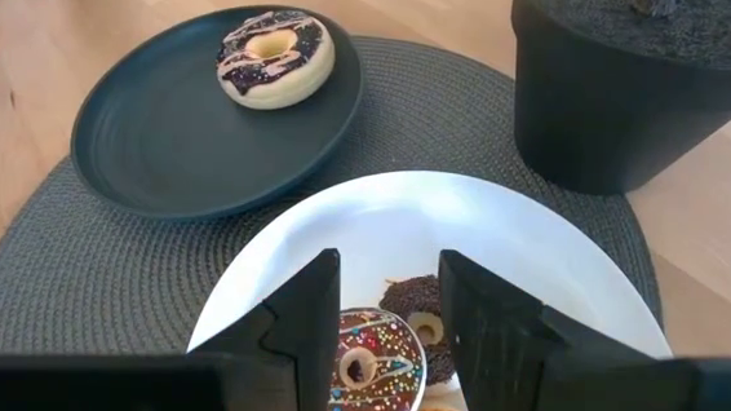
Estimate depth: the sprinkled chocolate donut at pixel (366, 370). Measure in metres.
0.155 metres.
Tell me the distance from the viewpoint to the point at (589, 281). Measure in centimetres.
19.0 centimetres.
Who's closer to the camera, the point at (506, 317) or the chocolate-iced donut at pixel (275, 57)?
The point at (506, 317).
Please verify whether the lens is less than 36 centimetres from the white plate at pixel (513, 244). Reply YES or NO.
YES.
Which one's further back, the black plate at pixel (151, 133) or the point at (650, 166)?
The black plate at pixel (151, 133).
